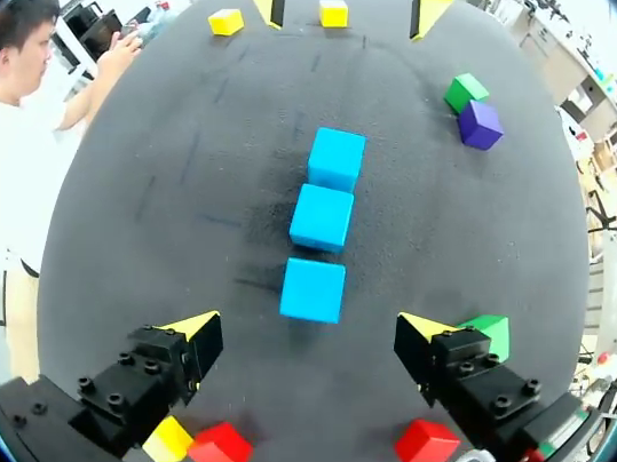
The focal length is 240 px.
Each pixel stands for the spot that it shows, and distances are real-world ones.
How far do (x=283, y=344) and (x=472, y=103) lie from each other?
0.786ft

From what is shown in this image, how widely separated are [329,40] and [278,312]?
27.9cm

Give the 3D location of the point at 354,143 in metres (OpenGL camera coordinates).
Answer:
(0.028, 0.054, -0.141)

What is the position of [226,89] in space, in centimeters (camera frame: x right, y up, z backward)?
(-8.0, 13.6, -19.4)

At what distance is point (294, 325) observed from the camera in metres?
0.145

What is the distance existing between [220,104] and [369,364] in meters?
0.242

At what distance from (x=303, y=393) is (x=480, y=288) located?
148 mm

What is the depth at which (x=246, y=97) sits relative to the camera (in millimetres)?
190

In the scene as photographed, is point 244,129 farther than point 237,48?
No

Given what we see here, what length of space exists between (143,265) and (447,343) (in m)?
0.198

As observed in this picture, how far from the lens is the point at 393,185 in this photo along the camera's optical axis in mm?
165

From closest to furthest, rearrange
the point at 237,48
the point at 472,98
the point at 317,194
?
the point at 317,194 → the point at 472,98 → the point at 237,48

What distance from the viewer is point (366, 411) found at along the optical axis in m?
0.128

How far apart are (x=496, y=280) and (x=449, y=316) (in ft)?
0.174

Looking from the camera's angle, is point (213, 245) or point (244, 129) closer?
point (213, 245)

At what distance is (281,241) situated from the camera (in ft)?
0.519

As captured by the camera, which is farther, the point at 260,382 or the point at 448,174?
the point at 448,174

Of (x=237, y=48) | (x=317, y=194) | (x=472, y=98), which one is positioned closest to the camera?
(x=317, y=194)

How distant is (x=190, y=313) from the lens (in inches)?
5.81

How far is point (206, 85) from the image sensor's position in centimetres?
19.8

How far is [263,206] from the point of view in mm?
164

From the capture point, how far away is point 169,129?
0.610 ft

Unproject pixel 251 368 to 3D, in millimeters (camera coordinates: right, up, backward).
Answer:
(-38, -92, -138)
